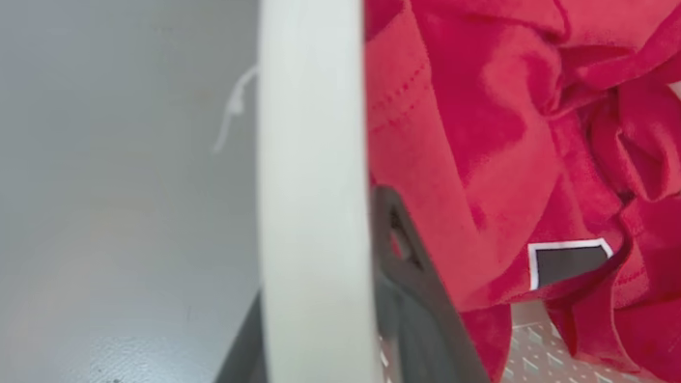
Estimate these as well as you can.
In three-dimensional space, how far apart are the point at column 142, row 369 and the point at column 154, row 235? That's roughly 0.060 m.
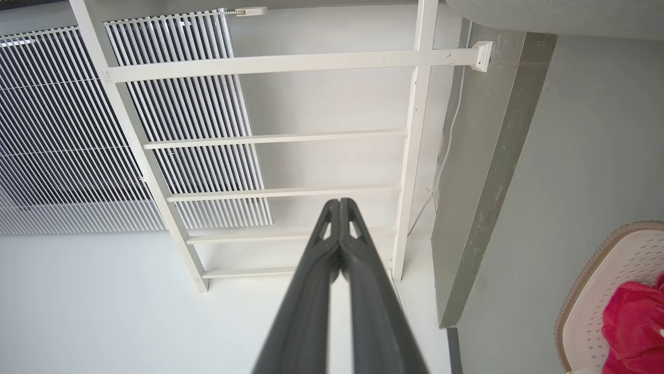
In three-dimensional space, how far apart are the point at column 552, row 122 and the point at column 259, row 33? That's roughly 0.877 m.
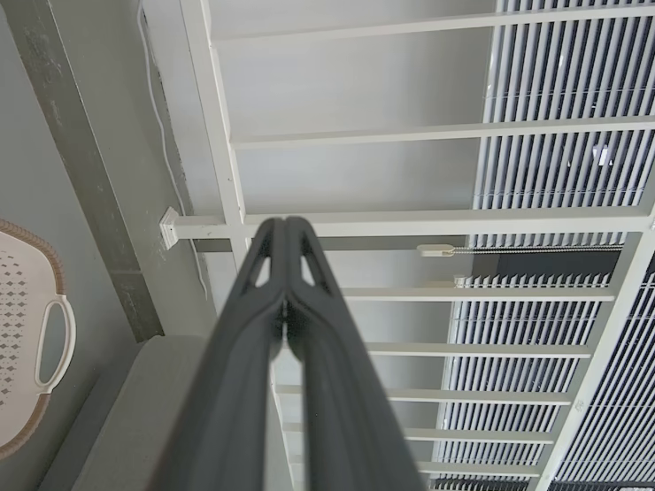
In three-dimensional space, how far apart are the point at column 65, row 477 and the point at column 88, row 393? That's roughly 0.192 m.
